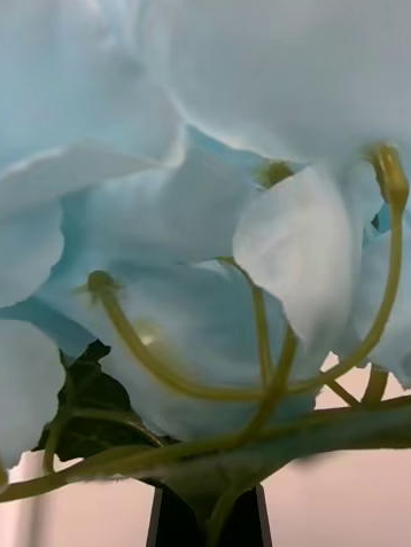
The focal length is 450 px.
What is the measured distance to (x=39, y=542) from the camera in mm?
346

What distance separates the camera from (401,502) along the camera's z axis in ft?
1.260

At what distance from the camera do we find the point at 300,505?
376 millimetres

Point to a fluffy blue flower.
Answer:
(226, 162)

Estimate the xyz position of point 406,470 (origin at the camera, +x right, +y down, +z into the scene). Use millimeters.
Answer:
(178, 175, 396)

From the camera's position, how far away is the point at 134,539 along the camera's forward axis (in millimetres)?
353

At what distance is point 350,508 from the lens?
0.378 m

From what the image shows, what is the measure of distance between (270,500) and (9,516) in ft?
0.678

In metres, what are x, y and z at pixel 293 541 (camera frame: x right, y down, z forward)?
(0.071, 0.218, 0.364)

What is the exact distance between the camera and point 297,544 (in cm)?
36.4

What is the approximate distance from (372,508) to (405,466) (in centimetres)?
4.9

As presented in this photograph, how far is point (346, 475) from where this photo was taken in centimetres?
38.9

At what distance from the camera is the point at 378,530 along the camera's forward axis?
1.225 ft
